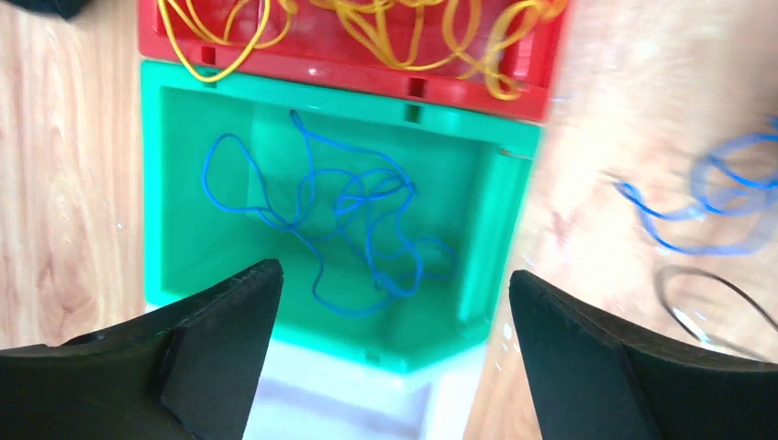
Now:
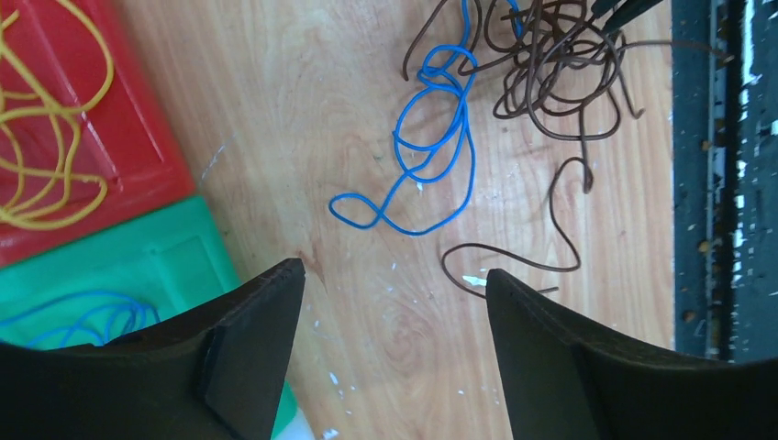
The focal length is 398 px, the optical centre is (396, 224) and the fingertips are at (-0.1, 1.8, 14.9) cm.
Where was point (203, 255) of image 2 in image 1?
[521, 174]
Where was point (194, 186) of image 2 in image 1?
[544, 118]
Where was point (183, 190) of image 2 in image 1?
[538, 117]
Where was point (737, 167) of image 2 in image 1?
out of view
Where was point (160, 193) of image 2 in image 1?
[529, 111]
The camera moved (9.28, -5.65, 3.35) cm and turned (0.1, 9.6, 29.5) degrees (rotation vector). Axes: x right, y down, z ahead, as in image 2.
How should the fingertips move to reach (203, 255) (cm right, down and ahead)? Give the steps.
In image 1: (521, 174)
Lens distortion: small
Corrected for the turn = (521, 174) rotated by (-0.1, -9.6, -29.5) degrees = (415, 139)
Parallax in x = 415 − 203 = 212 px
Pixels from centre = 415 − 396 = 19 px
Depth = (focal length × move right − pixels from centre × move ahead) / parallax = (398 × 9.28 − 19 × 3.35) / 212 = (3693.44 − 63.65) / 212 = 3629.79 / 212 = 17.1 cm
Right of the camera = (x − centre x) × depth / focal length = (203 − 396) × 17.1 / 398 = -8.3 cm
Down from the camera = (y − centre y) × depth / focal length = (255 − 224) × 17.1 / 398 = 1.3 cm
From the fingertips = (right, down, depth) − fingertips = (-8.3, 1.3, 17.1) − (-0.1, 1.8, 14.9) = (-8.2, -0.5, 2.2) cm
If I closed now, would that point be between the fingertips? no
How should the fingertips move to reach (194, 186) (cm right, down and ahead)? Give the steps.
In image 1: (544, 118)
Lens distortion: small
Corrected for the turn = (544, 118) rotated by (-0.1, -9.6, -29.5) degrees = (407, 82)
Parallax in x = 407 − 194 = 213 px
Pixels from centre = 407 − 396 = 11 px
Depth = (focal length × move right − pixels from centre × move ahead) / parallax = (398 × 9.28 − 11 × 3.35) / 213 = (3693.44 − 36.85) / 213 = 3656.59 / 213 = 17.2 cm
Right of the camera = (x − centre x) × depth / focal length = (194 − 396) × 17.2 / 398 = -8.7 cm
Down from the camera = (y − centre y) × depth / focal length = (186 − 224) × 17.2 / 398 = -1.6 cm
From the fingertips = (right, down, depth) − fingertips = (-8.7, -1.6, 17.2) − (-0.1, 1.8, 14.9) = (-8.6, -3.4, 2.3) cm
If I closed now, would that point be between the fingertips? no
